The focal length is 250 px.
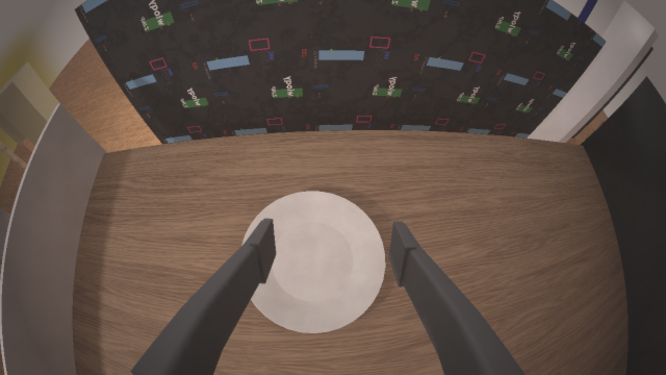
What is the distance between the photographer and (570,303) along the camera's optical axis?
35.7 centimetres

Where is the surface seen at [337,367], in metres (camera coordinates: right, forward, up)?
(0.008, 0.328, -0.295)

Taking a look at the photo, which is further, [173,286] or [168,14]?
[168,14]

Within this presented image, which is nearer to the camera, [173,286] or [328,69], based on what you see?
[173,286]

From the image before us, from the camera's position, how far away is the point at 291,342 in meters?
0.344

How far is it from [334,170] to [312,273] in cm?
20.5

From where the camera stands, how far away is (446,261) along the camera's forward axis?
41.3 centimetres

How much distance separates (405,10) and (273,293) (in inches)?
26.32

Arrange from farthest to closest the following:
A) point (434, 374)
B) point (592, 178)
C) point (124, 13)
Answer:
point (592, 178)
point (124, 13)
point (434, 374)

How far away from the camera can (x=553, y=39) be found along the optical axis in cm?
45.1

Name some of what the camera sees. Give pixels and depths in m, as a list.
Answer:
- plate (319, 263): 0.403 m

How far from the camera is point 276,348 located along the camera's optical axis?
33.7 cm

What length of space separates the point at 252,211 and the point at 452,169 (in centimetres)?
43.1

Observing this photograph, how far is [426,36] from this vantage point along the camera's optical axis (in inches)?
21.08

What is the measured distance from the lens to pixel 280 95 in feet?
2.333

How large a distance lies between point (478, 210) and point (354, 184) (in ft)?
0.906

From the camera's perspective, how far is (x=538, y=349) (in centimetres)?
31.8

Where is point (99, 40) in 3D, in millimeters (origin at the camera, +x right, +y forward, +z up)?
(-657, 369, 414)
